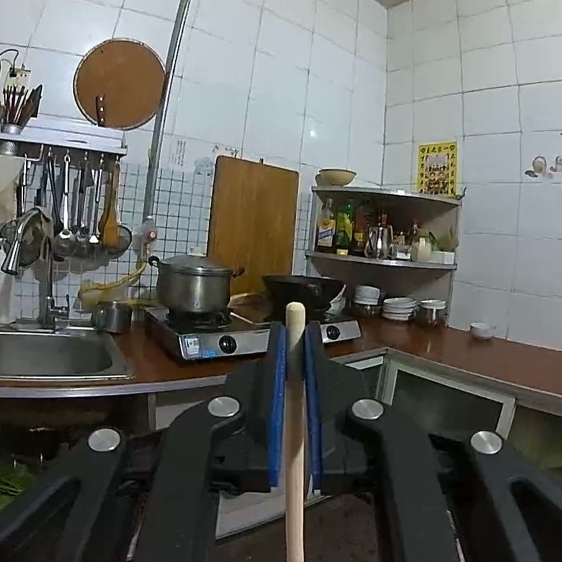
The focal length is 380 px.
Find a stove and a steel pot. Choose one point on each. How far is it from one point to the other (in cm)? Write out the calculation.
Stove: at (233, 333), depth: about 109.0 cm
Steel pot: at (192, 285), depth: about 114.6 cm
Gap in the image plane: about 18.9 cm
Depth gap = 114.6 - 109.0 = 5.6 cm
Straight-line distance = sqrt(gap in the image plane^2 + depth gap^2) = sqrt(18.9^2 + 5.6^2) = 19.7 cm
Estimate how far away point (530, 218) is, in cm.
151.7
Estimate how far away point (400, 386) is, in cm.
136.3
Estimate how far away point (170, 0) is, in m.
1.355
